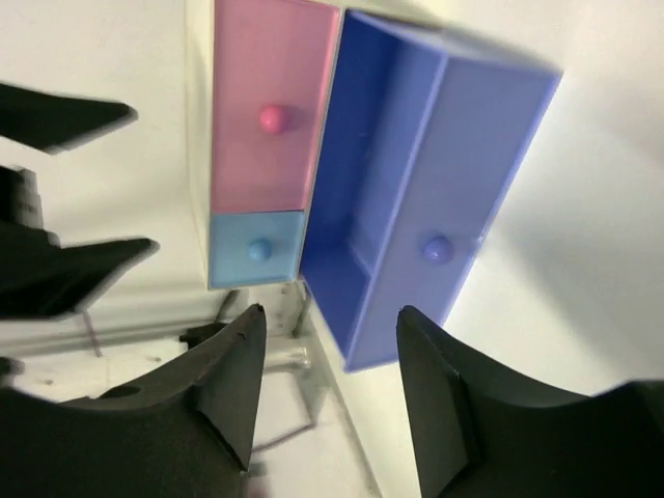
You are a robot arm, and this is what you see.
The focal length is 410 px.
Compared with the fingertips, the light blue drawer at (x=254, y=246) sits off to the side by 6.6 centimeters to the left.
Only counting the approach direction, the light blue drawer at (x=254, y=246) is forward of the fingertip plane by 14.8 centimeters.
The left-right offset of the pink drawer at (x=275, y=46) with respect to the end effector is 3.6 centimeters to the left.
